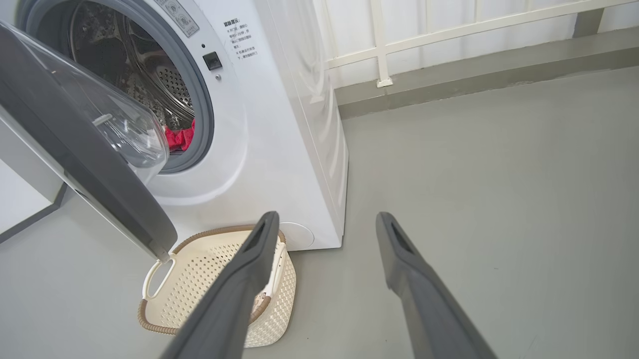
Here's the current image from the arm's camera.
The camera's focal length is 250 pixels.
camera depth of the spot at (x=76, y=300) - 69.6 centimeters
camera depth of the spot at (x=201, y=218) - 54.9 centimeters
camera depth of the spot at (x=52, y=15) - 34.1 centimeters
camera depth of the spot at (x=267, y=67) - 32.4 centimeters
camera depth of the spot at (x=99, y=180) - 20.2 centimeters
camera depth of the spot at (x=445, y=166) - 68.5 centimeters
